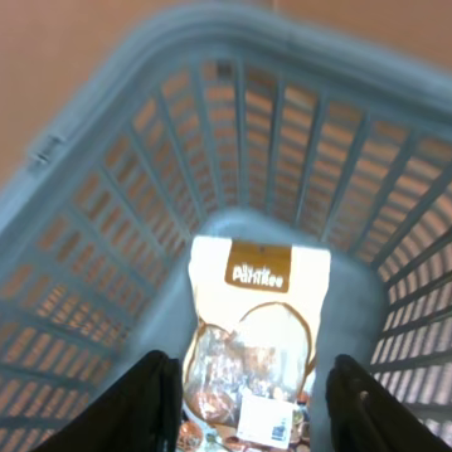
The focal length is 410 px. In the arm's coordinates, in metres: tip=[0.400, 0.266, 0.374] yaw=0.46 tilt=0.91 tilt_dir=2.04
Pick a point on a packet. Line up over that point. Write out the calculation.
Packet: at (258, 282)
Going straight down, the gripper lands at: (249, 412)
Error right in the picture ≈ 0.008 m
Error up in the picture ≈ 0.132 m
Picture right, in the arm's axes = (cos(yaw), sin(yaw)) = (cos(0.46), sin(0.46)) = (0.896, 0.444)
Picture up, in the arm's axes = (-sin(yaw), cos(yaw)) = (-0.444, 0.896)
Move = error right × picture right + error up × picture up = 0.008 × (0.896, 0.444) + 0.132 × (-0.444, 0.896) = (-0.051, 0.122) m
New position = tip + move = (0.400, 0.266) + (-0.051, 0.122) = (0.349, 0.388) m
Distance to move = √((-0.051)² + 0.122²) = 0.132 m
Lined up before the move (within 0.02 m)? 0.132 ≥ 0.02, so no
